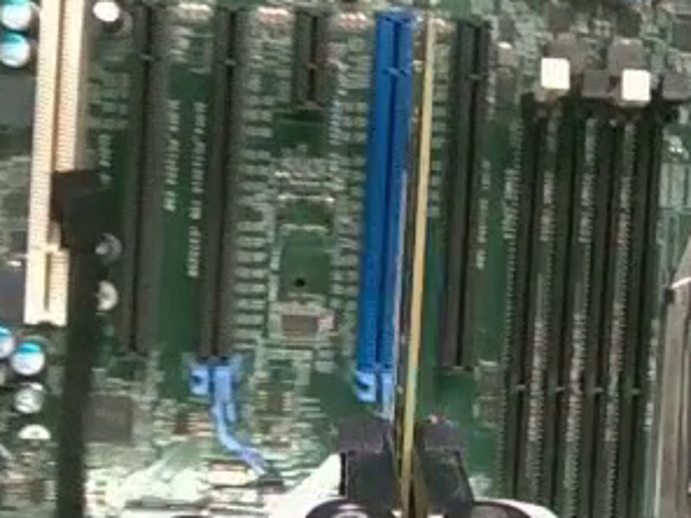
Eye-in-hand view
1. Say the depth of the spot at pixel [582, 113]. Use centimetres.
22.9 cm
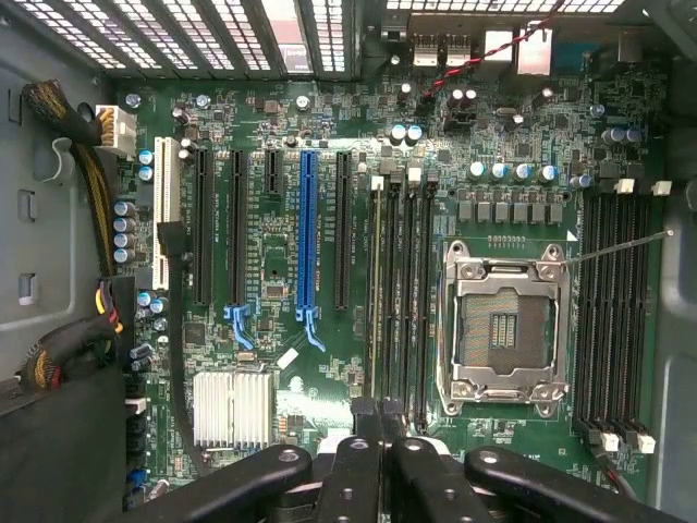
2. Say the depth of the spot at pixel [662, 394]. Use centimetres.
24.7 cm
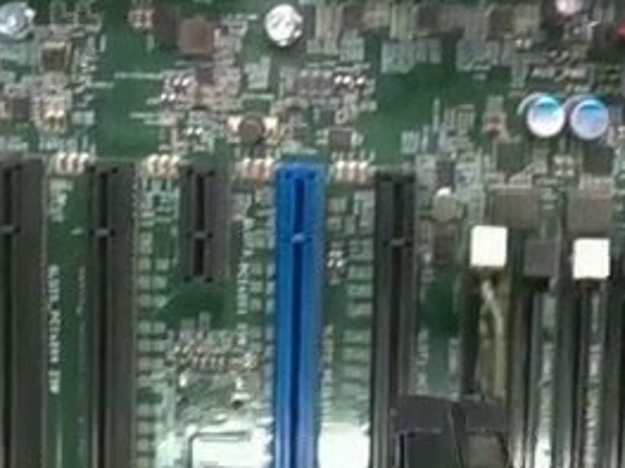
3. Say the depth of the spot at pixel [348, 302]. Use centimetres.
20.7 cm
